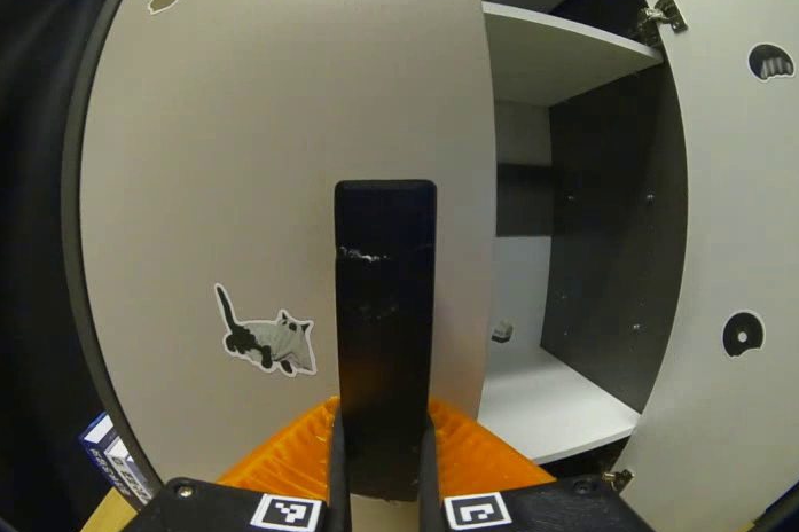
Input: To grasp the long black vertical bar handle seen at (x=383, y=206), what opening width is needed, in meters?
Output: about 0.028 m
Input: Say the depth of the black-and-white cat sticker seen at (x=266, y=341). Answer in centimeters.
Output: about 14.8 cm
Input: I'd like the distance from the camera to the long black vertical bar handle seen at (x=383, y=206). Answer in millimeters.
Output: about 102 mm
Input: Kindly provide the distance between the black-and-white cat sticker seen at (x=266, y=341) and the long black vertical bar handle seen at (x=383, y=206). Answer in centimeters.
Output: about 9.1 cm
